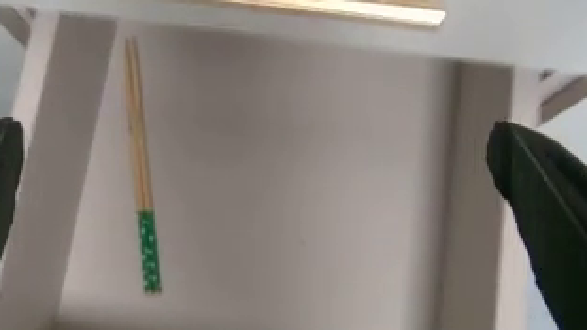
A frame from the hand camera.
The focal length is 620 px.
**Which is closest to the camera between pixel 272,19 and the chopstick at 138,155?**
pixel 272,19

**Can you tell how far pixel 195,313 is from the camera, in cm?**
52.5 cm

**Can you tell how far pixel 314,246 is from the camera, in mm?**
534 mm

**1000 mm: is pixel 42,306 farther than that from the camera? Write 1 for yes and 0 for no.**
0

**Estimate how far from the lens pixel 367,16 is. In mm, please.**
269 mm

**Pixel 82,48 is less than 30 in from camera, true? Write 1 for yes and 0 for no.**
1

